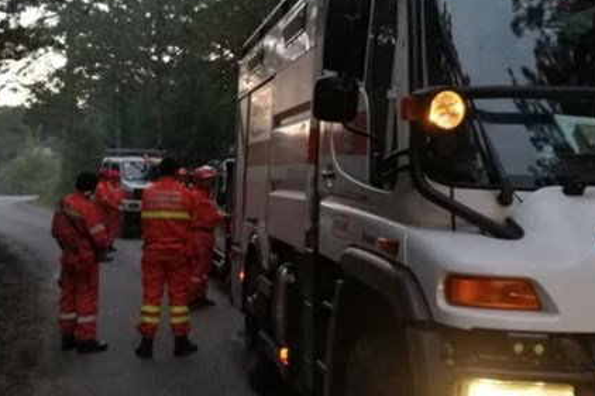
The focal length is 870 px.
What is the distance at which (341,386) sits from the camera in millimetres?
3893

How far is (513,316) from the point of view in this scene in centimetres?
259

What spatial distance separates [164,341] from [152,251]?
128 centimetres

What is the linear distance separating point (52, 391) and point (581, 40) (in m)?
5.30

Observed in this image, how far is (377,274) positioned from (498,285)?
26.3 inches

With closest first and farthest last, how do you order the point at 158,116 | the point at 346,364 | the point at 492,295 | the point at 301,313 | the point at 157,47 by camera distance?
the point at 492,295, the point at 346,364, the point at 301,313, the point at 158,116, the point at 157,47

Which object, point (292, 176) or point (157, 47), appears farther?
point (157, 47)

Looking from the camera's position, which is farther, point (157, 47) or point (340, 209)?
point (157, 47)

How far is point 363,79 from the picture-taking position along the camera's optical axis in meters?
3.87

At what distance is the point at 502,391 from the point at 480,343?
0.52 feet

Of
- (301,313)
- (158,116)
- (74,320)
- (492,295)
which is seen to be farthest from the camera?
(158,116)

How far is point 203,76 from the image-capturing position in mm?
32014

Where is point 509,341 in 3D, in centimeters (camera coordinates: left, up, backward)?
(-64, -43, -260)

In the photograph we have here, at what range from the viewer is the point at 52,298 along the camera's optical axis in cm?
1240

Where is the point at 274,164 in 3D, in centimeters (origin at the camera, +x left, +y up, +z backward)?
(17, 24, -627)

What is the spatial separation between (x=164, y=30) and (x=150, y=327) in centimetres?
3563

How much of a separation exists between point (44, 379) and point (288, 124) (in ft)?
10.9

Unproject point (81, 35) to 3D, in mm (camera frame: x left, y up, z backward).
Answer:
(12292, 9225, -49972)

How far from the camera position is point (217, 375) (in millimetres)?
7454

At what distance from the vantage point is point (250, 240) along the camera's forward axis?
7.02 metres

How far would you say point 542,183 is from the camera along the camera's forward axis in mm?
2892

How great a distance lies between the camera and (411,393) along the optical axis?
311 cm

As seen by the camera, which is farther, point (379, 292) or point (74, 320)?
point (74, 320)
